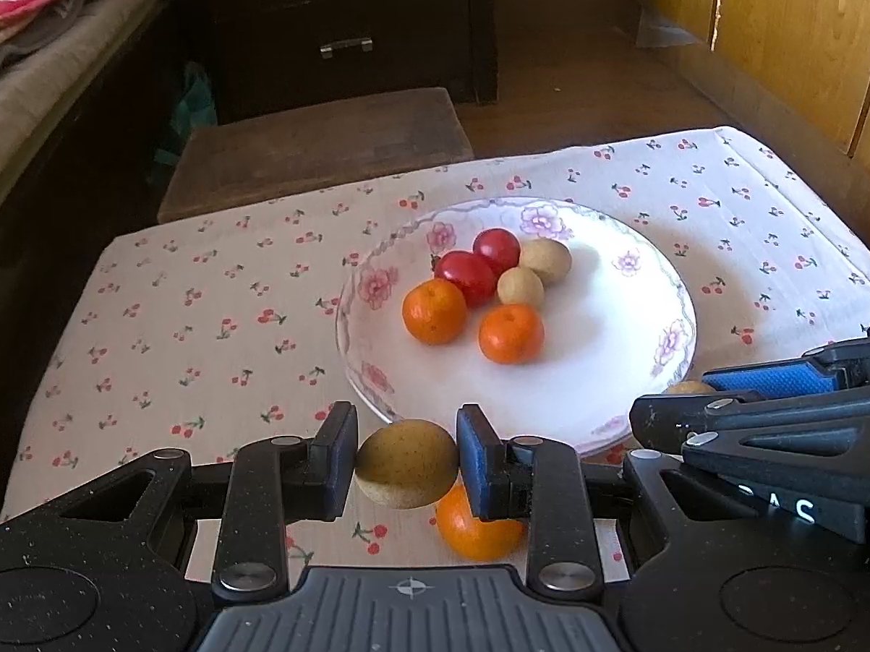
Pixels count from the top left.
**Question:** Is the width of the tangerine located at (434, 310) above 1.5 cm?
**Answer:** yes

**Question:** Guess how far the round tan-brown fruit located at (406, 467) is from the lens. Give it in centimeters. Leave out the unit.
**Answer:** 14

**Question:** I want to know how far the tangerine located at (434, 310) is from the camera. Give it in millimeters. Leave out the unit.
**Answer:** 277

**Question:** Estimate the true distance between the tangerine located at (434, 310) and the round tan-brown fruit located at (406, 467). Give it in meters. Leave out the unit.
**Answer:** 0.15

